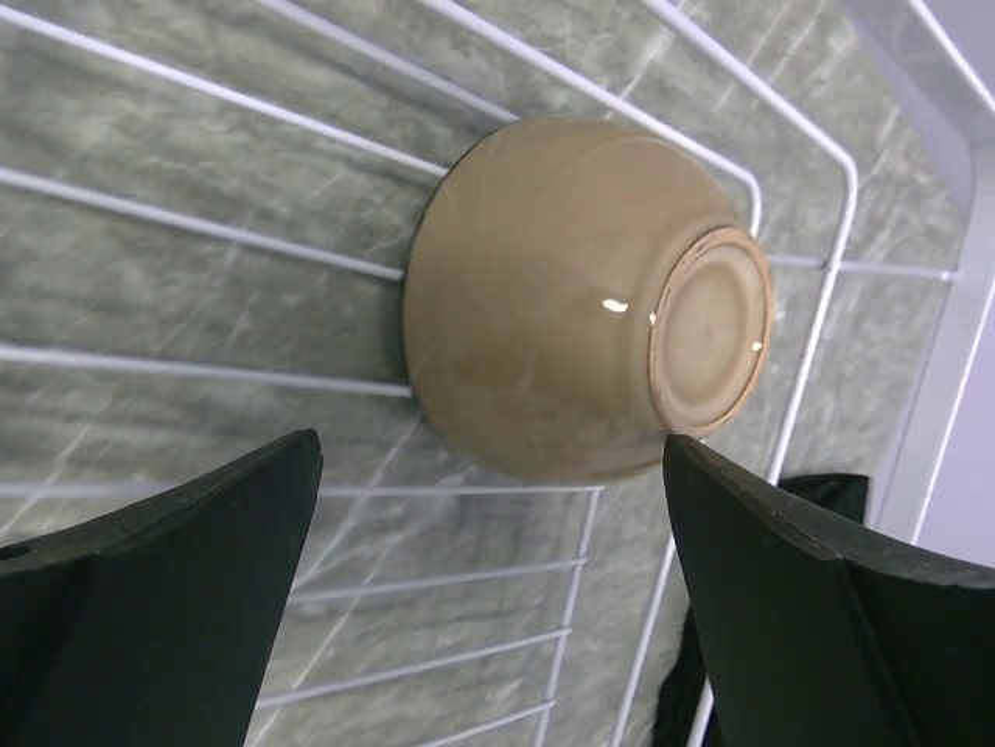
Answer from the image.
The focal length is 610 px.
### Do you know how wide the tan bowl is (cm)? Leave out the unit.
9.9

